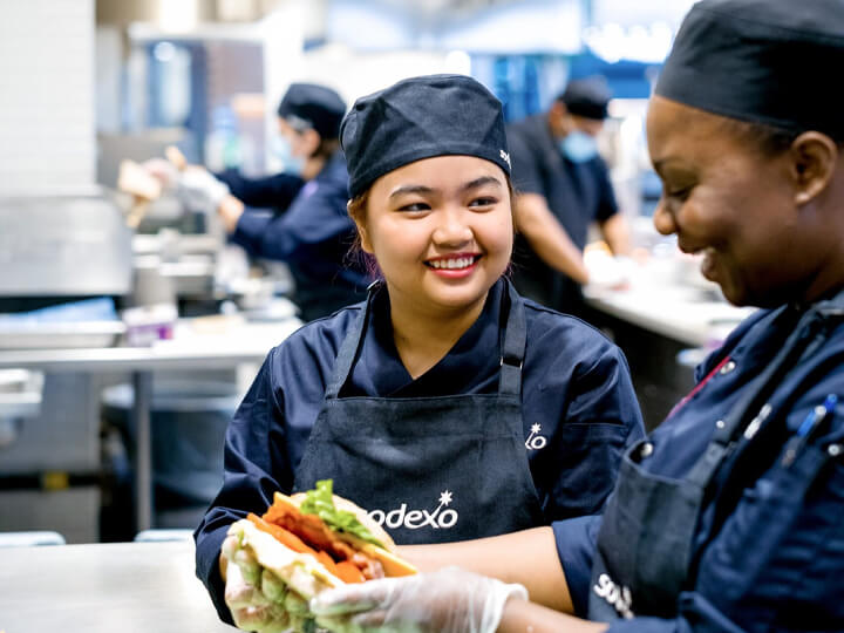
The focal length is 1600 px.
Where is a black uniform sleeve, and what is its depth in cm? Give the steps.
Pixel: (243, 477)
Opposite edges: (219, 616), (273, 351)
Size in pixels = √((273 − 219)² + (616 − 351)²) = 270 px
Physical size ≈ 34.2 cm
Depth = focal length × physical size / size in pixels = 1600 × 34.2 / 270 = 202.7 cm
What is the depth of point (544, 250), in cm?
474.8
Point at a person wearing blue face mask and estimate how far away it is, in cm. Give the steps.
Pixel: (562, 195)
Opposite edges: (555, 307), (573, 80)
Size in pixels = √((573 − 555)² + (307 − 80)²) = 228 px
Physical size ≈ 69.3 cm
Depth = focal length × physical size / size in pixels = 1600 × 69.3 / 228 = 486.3 cm
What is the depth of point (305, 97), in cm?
456.2
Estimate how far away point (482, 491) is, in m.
1.953
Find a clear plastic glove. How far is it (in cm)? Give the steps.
Pixel: (199, 190)
Opposite edges: (178, 176), (220, 202)
Size in pixels = √((220 − 178)² + (202 − 176)²) = 49 px
Physical size ≈ 14.3 cm
Depth = focal length × physical size / size in pixels = 1600 × 14.3 / 49 = 466.9 cm
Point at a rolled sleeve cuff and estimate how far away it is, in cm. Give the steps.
Pixel: (577, 556)
Opposite edges: (577, 517), (579, 616)
Size in pixels = √((579 − 577)² + (616 − 517)²) = 99 px
Physical size ≈ 11.5 cm
Depth = focal length × physical size / size in pixels = 1600 × 11.5 / 99 = 185.9 cm
